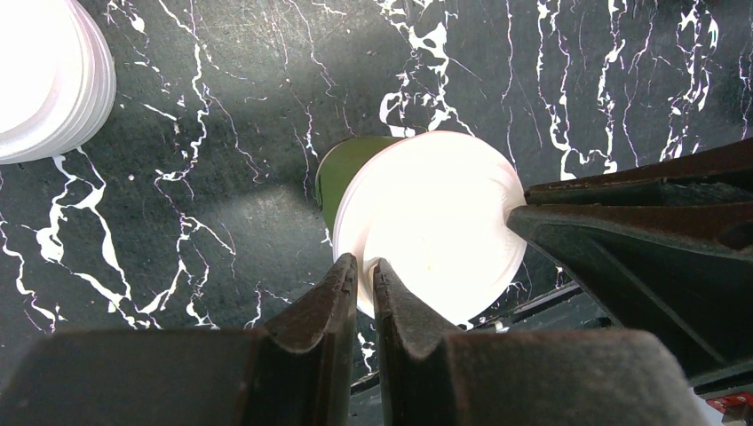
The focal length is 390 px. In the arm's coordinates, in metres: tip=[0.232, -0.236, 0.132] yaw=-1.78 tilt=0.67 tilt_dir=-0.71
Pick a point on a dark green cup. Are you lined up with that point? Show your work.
Dark green cup: pixel (342, 172)
Where the gripper would land, going straight down: (303, 193)
Error right in the image: about 0.013 m
Error up in the image: about 0.020 m
Image right, in the arm's axes = (cos(yaw), sin(yaw)) = (cos(-1.78), sin(-1.78)) = (-0.208, -0.978)
Image up, in the arm's axes = (-sin(yaw), cos(yaw)) = (0.978, -0.208)
Move = error right * image right + error up * image up = 0.013 * (-0.208, -0.978) + 0.020 * (0.978, -0.208) = (0.017, -0.017) m
Goal = tip + move = (0.232, -0.236) + (0.017, -0.017) = (0.249, -0.253) m
Length of the move = sqrt(0.017^2 + (-0.017)^2) = 0.024 m
Lined up (within 0.02 m)? 0.024 >= 0.02, so no
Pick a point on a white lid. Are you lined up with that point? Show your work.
White lid: pixel (435, 222)
Where the gripper would land, going straight down: (303, 193)
Error right in the image: about 0.029 m
Error up in the image: about 0.013 m, ignoring height (the point only appears below the landing spot because of the viewpoint)
Image right, in the arm's axes = (cos(yaw), sin(yaw)) = (cos(-1.78), sin(-1.78)) = (-0.208, -0.978)
Image up, in the arm's axes = (-sin(yaw), cos(yaw)) = (0.978, -0.208)
Move = error right * image right + error up * image up = 0.029 * (-0.208, -0.978) + 0.013 * (0.978, -0.208) = (0.007, -0.031) m
Goal = tip + move = (0.232, -0.236) + (0.007, -0.031) = (0.239, -0.267) m
Length of the move = sqrt(0.007^2 + (-0.031)^2) = 0.032 m
Lined up (within 0.02 m)? 0.032 >= 0.02, so no
